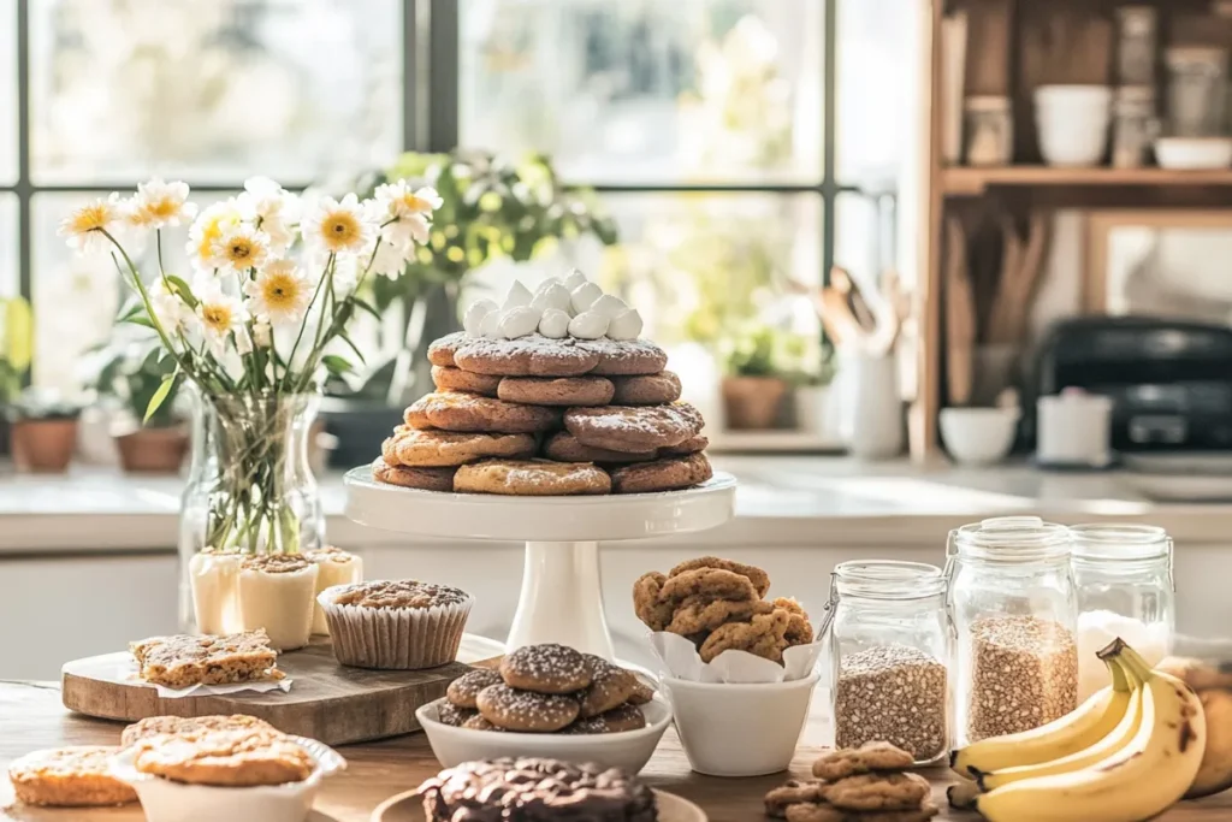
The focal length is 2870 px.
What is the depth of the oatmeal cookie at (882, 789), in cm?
173.6
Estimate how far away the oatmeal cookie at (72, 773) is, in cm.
180.3
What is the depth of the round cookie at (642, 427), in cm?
201.4
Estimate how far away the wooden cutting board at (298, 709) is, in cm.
197.2
